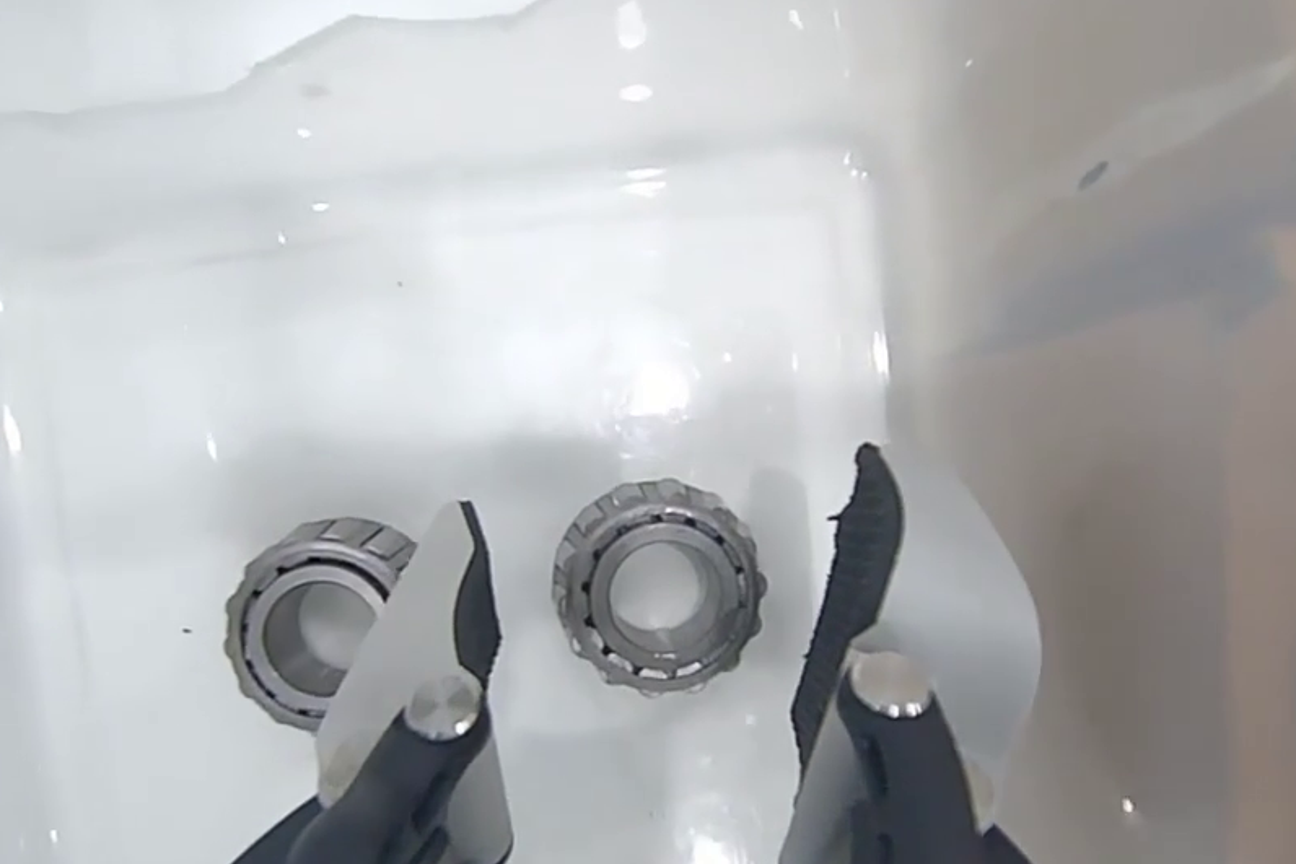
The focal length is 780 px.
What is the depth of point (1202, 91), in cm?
7.2
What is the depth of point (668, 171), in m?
0.141
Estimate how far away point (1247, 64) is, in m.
0.066
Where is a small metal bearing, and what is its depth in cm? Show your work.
Pixel: (303, 604)
Edge pixels: (253, 699), (353, 518)
Size in the image = √((353 − 253)² + (699 − 518)²) = 207 px
True size ≈ 3.5 cm
Distance from the camera = focal length × true size ÷ size in the image = 780 × 3.5 ÷ 207 = 13.2 cm
